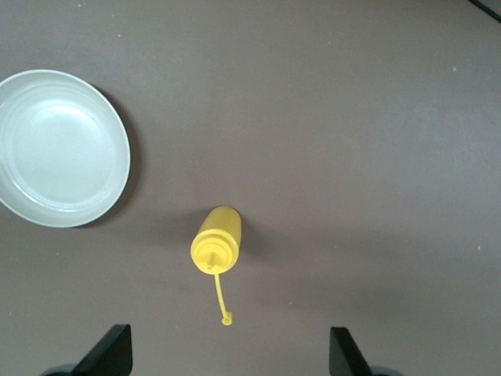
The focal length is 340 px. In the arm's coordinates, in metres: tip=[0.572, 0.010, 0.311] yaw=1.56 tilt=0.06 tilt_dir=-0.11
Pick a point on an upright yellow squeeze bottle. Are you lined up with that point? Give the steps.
Upright yellow squeeze bottle: at (216, 240)
Spot straight below the gripper: (247, 215)
Gap right in the picture ≈ -0.027 m
Gap up in the picture ≈ 0.001 m
Picture right, in the arm's axes = (cos(yaw), sin(yaw)) = (cos(1.56), sin(1.56)) = (0.011, 1.000)
Picture up, in the arm's axes = (-sin(yaw), cos(yaw)) = (-1.000, 0.011)
Move = gap right * picture right + gap up * picture up = -0.027 * (0.011, 1.000) + 0.001 * (-1.000, 0.011) = (-0.001, -0.027) m
Goal = tip + move = (0.572, 0.010) + (-0.001, -0.027) = (0.571, -0.017) m
Distance to move = sqrt((-0.001)^2 + (-0.027)^2) = 0.027 m
Lined up (within 0.02 m)? 0.027 >= 0.02, so no
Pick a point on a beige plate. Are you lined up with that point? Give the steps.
Beige plate: at (51, 147)
Spot straight below the gripper: (247, 215)
Gap right in the picture ≈ -0.259 m
Gap up in the picture ≈ 0.096 m
Picture right, in the arm's axes = (cos(yaw), sin(yaw)) = (cos(1.56), sin(1.56)) = (0.011, 1.000)
Picture up, in the arm's axes = (-sin(yaw), cos(yaw)) = (-1.000, 0.011)
Move = gap right * picture right + gap up * picture up = -0.259 * (0.011, 1.000) + 0.096 * (-1.000, 0.011) = (-0.099, -0.258) m
Goal = tip + move = (0.572, 0.010) + (-0.099, -0.258) = (0.473, -0.248) m
Distance to move = sqrt((-0.099)^2 + (-0.258)^2) = 0.276 m
Lined up (within 0.02 m)? 0.276 >= 0.02, so no
